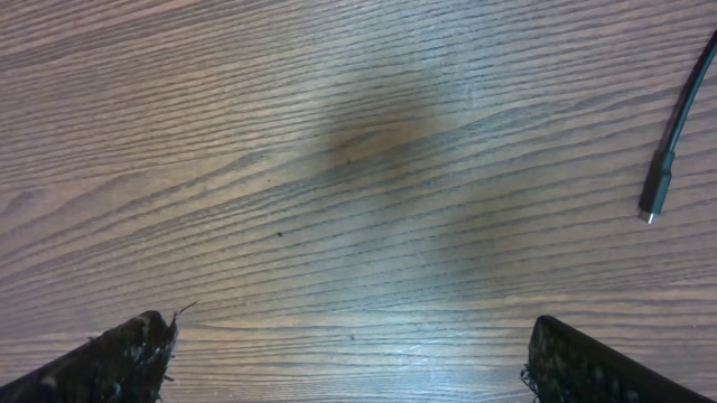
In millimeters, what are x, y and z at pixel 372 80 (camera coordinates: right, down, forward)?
(10, -70, 214)

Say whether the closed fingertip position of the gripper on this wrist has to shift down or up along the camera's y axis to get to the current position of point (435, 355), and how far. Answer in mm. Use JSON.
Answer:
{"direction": "down", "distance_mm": 75}

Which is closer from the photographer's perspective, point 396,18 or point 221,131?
point 396,18

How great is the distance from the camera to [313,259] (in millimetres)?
249

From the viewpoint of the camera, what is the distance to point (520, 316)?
238 mm

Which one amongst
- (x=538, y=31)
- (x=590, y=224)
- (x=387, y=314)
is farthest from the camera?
(x=387, y=314)

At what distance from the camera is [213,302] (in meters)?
0.269

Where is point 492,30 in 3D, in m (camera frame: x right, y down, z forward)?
(0.075, -0.093, 0.199)

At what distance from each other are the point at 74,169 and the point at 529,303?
327mm

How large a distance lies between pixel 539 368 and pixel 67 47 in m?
0.309

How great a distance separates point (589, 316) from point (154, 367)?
24.8cm

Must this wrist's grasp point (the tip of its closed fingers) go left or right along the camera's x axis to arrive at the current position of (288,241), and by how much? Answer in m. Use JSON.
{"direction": "left", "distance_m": 0.045}

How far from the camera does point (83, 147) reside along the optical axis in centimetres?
25.2

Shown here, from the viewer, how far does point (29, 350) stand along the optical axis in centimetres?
30.8

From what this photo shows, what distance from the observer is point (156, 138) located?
0.796 feet

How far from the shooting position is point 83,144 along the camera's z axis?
251 mm

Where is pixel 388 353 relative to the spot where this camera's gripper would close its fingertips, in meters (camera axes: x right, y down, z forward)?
(0.024, 0.075, 0.165)

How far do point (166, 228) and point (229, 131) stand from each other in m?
0.088

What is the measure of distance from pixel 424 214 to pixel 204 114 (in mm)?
154

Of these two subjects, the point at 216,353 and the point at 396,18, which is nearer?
the point at 396,18

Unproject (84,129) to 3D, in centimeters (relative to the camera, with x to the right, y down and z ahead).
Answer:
(-18.6, -4.9, 24.8)

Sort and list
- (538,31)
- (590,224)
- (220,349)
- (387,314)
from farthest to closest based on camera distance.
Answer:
(220,349)
(387,314)
(590,224)
(538,31)

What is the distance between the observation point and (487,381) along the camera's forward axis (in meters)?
0.254

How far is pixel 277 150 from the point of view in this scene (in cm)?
23.3

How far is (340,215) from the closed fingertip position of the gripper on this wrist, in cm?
14.6

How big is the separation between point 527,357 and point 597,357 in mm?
203
